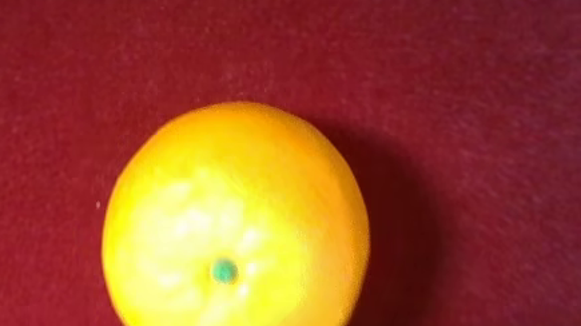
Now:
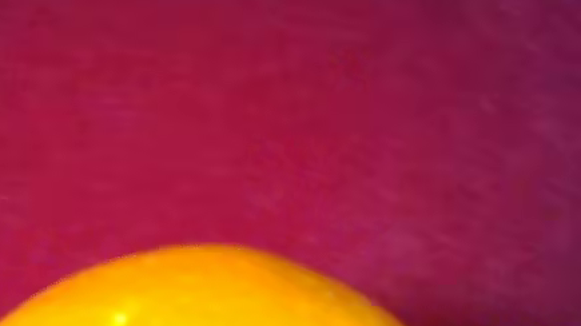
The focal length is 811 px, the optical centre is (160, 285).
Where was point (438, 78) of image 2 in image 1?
out of view
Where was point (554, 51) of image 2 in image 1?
out of view
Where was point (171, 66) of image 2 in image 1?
out of view
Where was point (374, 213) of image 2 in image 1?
out of view
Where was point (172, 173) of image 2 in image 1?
out of view
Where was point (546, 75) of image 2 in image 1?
out of view
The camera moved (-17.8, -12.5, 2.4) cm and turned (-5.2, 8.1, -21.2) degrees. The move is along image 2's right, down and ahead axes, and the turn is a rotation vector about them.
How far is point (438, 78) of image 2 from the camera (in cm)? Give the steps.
In image 1: out of view, so can't triangulate
Depth by eye ≈ 22.0 cm
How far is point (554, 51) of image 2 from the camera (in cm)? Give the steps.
In image 1: out of view, so can't triangulate
Depth by eye ≈ 21.6 cm
